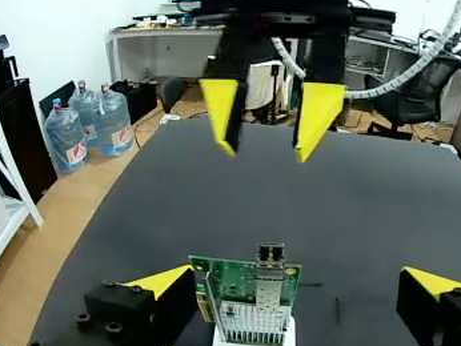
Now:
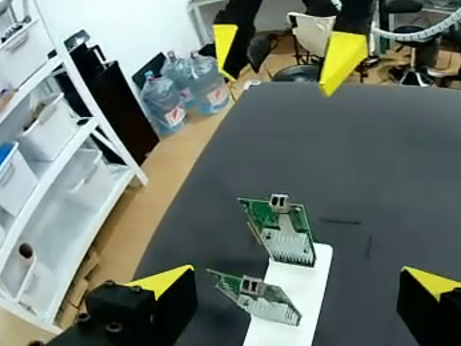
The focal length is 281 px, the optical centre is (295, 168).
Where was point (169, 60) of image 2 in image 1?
[79, 91]
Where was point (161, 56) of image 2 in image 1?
[72, 85]
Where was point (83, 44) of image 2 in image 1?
[0, 51]
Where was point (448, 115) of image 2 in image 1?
[392, 163]
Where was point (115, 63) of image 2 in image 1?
[26, 81]
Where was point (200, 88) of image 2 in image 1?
[105, 126]
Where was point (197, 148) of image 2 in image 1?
[96, 192]
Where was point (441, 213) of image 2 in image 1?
[409, 265]
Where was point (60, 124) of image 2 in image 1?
out of view
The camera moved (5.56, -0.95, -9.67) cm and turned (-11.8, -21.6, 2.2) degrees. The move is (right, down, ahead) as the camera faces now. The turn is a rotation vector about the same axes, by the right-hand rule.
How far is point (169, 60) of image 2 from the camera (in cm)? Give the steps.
Same point in image 1: (79, 91)
Lens distortion: too large to triangulate
Estimated depth: about 196.9 cm
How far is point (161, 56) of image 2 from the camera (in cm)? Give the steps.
Same point in image 1: (72, 85)
Lens distortion: too large to triangulate
Estimated depth: about 215.6 cm
